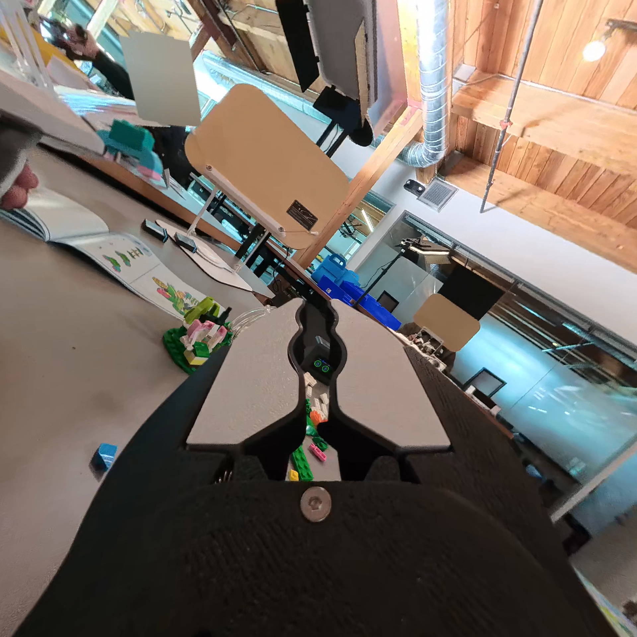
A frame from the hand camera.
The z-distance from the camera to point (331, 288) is 2.112 metres.
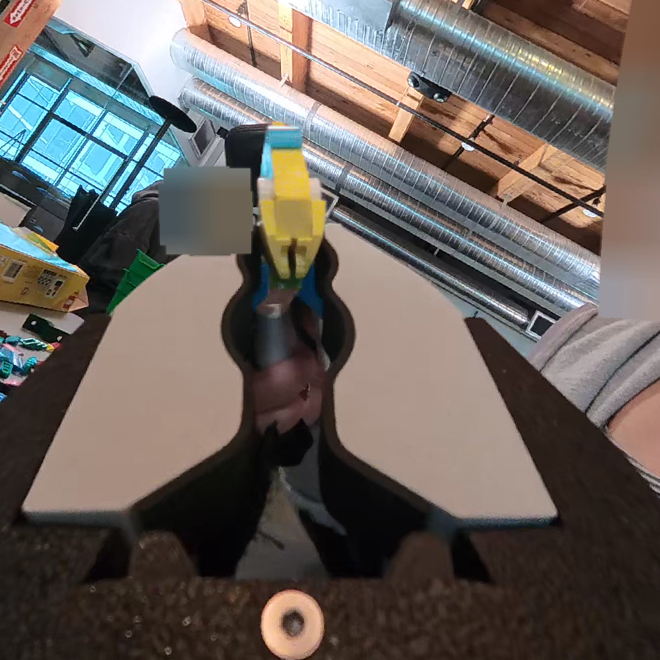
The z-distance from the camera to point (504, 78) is 2.691 metres.
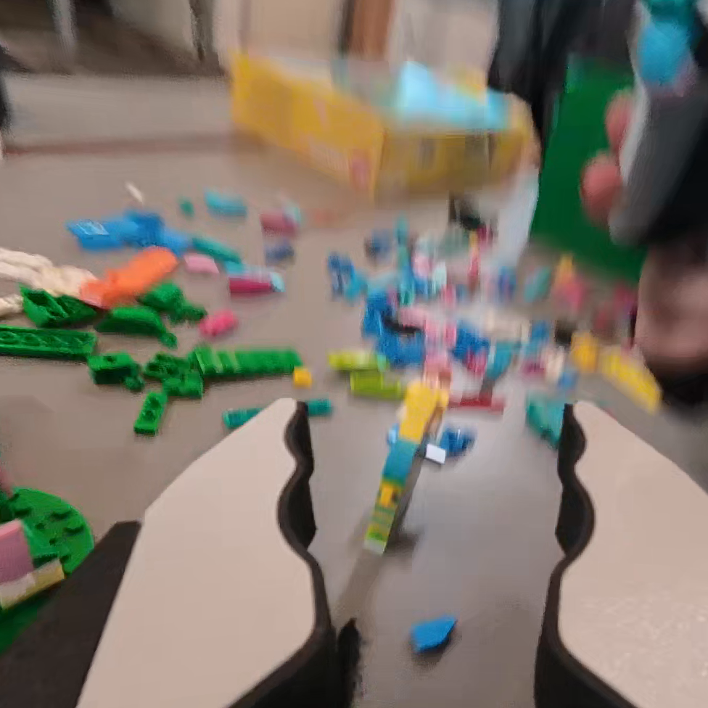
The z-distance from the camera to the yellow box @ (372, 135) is 0.520 metres.
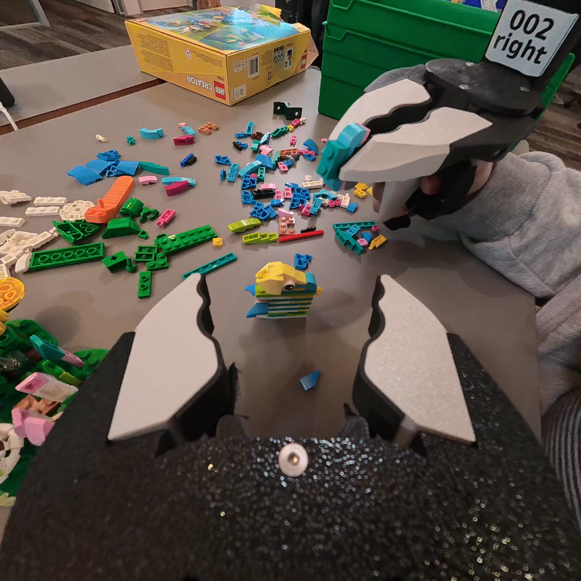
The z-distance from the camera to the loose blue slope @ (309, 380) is 0.162 metres.
